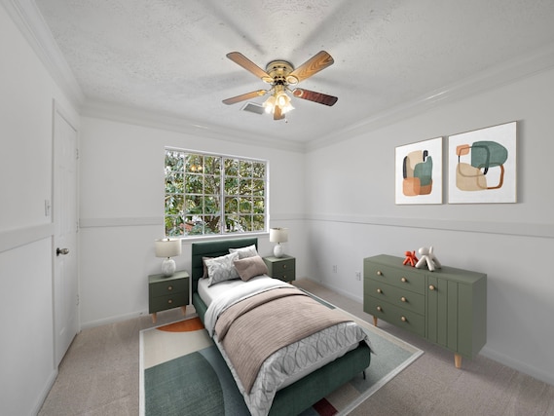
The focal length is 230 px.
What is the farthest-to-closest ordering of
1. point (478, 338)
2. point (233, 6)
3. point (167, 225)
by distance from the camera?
point (167, 225) > point (478, 338) > point (233, 6)

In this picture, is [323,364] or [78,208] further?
[78,208]

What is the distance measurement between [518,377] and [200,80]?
4.04 m

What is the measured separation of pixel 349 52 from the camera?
6.19 feet

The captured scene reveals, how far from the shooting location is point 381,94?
262cm

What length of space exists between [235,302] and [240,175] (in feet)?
7.73

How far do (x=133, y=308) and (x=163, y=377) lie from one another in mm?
1426

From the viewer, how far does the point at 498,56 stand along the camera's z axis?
1.91 metres

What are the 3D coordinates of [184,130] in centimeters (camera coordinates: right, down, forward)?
(-136, -116, 344)

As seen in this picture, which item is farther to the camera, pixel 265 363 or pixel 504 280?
pixel 504 280

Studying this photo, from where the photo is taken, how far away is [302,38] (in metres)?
1.75

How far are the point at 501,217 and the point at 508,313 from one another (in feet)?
2.93

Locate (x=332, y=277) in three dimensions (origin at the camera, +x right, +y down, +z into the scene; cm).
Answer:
(100, 123, 400)

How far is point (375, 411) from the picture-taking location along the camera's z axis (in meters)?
1.63

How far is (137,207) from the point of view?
10.4 ft

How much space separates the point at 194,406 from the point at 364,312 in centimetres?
214

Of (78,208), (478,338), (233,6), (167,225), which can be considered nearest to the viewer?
(233,6)

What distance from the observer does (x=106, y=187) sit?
2.97 meters

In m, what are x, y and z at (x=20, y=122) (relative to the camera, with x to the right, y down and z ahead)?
(-1.67, -0.56, 1.56)

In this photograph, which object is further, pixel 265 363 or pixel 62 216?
pixel 62 216

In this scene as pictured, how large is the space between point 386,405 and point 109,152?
154 inches

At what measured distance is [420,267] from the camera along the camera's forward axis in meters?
2.40

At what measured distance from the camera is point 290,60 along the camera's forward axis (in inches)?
79.5
